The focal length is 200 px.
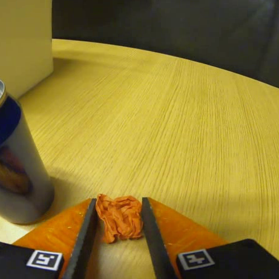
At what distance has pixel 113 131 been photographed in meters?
0.222

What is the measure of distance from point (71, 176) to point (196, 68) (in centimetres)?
38.1

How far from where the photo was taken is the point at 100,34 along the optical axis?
0.492m

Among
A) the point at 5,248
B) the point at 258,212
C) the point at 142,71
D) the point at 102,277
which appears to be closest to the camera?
the point at 5,248

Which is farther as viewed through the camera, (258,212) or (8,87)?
(8,87)

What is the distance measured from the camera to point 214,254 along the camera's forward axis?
69mm

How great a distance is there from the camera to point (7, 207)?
103mm

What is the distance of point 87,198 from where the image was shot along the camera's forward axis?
6.12 inches

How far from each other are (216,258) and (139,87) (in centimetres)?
28.4

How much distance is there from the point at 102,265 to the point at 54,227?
0.052 m

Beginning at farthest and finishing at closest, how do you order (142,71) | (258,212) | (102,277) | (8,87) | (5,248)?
(142,71), (8,87), (258,212), (102,277), (5,248)

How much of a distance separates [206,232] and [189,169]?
0.101 metres

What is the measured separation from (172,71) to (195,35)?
17.2 centimetres

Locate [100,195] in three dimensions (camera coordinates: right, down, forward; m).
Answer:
(-0.030, 0.050, 0.150)

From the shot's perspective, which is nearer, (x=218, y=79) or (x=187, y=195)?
(x=187, y=195)

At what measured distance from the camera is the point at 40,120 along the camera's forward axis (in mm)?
220

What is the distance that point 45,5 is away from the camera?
0.206 meters

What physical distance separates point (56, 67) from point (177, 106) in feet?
0.797

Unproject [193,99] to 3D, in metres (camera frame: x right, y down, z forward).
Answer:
(0.085, -0.071, 0.300)

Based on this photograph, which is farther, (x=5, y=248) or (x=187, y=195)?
(x=187, y=195)

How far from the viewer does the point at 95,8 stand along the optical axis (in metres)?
0.433

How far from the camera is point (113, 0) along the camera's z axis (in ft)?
1.330

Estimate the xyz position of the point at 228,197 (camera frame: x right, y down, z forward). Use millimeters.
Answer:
(87, 63, 172)
